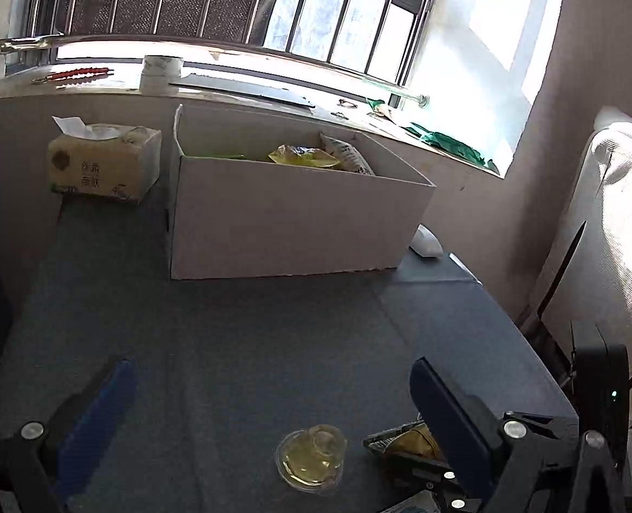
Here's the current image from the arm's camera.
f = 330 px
<question>Locate the tissue pack and estimate the distance from the camera (centimeters). Not visible? Then just say 'unknown'.</question>
<answer>[103, 164], 32.3 cm</answer>
<question>What's the range from the camera to the surface at [363, 198], in centimeters? Number only.</question>
<answer>32.6</answer>
<question>what depth is the surface at [424, 310] at
(in centimeters) Number only.</question>
<answer>37.2</answer>
<question>Find the distance between the white cardboard box at [298, 223] and the surface at [226, 490]. (in centimeters) Number only. Not visible? Then just say 'unknown'.</question>
<answer>23.0</answer>
